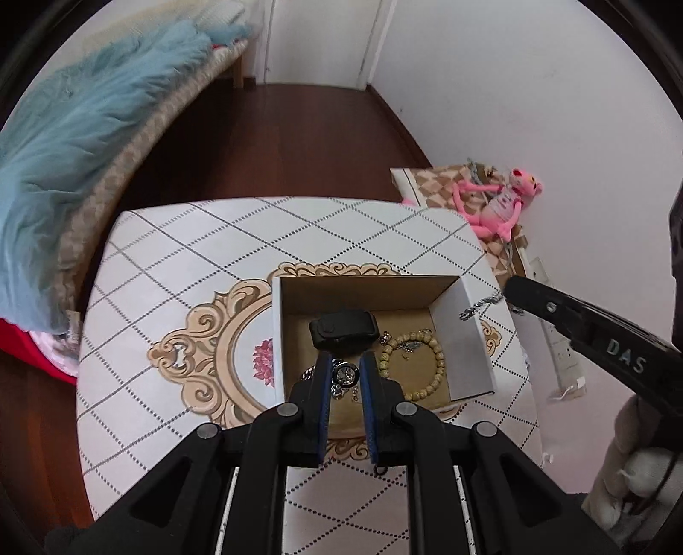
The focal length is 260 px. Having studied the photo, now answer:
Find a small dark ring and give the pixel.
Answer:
[345,376]

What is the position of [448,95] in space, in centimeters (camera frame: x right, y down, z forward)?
(49.4, -92.6, 91.5)

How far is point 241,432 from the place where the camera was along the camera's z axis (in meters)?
0.067

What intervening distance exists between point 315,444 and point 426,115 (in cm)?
151.4

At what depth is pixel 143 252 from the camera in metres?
0.262

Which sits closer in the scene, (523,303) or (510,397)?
(523,303)

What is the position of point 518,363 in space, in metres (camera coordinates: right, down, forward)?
(0.240, 0.101, 0.293)

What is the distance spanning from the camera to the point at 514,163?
67.5 centimetres

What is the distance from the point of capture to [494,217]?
689 millimetres

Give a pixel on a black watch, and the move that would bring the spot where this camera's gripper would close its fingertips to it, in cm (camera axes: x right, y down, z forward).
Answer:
(344, 328), offset (0.0, -0.4, 8.4)

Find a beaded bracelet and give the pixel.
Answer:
[431,367]

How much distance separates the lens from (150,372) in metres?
0.203

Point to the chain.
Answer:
[479,304]

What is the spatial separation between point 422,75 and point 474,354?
5.108 ft

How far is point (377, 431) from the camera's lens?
7.0cm

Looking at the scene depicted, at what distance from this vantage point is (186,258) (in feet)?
0.893

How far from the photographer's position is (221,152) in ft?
3.453

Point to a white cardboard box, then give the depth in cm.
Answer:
(465,337), 23.6 cm

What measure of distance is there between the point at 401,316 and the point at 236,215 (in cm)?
24.4

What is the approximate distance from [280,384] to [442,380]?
0.180m

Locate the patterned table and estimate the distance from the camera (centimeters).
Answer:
(179, 265), 26.6 centimeters

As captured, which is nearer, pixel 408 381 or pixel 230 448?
pixel 230 448

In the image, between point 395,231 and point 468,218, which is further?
point 468,218
